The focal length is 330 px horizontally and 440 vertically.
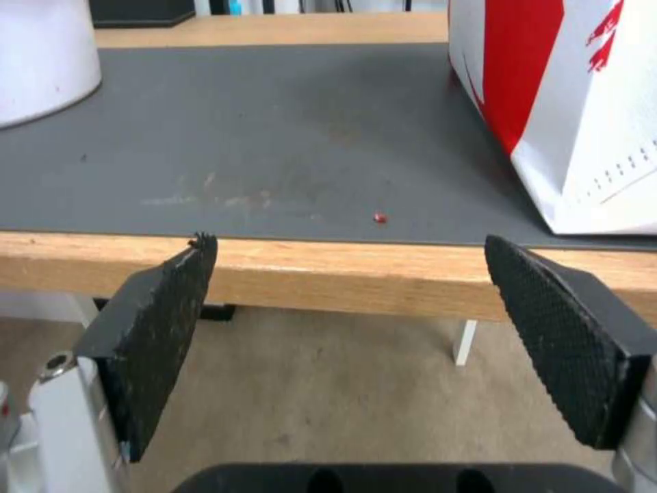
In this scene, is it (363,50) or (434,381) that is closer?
(363,50)

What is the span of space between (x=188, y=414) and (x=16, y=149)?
85.6cm

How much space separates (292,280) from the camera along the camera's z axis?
0.218m

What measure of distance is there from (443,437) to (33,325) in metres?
1.551

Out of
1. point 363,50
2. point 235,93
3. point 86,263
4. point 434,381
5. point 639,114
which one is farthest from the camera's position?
point 434,381

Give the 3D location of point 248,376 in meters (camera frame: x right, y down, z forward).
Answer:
(-0.265, 0.319, 1.097)

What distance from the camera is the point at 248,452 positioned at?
948mm

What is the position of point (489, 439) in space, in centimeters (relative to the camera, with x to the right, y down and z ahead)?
(45.3, 40.8, 93.6)

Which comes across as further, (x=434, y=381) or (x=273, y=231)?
(x=434, y=381)

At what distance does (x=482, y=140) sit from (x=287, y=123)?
0.184 m

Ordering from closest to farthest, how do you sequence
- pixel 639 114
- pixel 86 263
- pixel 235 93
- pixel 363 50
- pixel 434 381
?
pixel 639 114 → pixel 86 263 → pixel 235 93 → pixel 363 50 → pixel 434 381

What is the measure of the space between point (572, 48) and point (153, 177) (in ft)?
0.955

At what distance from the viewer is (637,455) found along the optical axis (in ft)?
0.237

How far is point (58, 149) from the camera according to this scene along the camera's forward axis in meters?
0.306

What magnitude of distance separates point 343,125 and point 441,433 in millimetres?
851

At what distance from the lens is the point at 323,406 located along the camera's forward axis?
3.348 feet

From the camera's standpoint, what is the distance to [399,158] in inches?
11.13

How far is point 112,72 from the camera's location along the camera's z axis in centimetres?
45.9

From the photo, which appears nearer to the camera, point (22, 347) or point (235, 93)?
point (235, 93)

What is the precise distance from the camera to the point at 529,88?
213mm

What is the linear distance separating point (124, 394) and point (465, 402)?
1090 millimetres

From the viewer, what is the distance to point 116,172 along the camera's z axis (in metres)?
0.277

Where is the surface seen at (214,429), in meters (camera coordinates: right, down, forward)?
(-0.342, 0.408, 0.990)
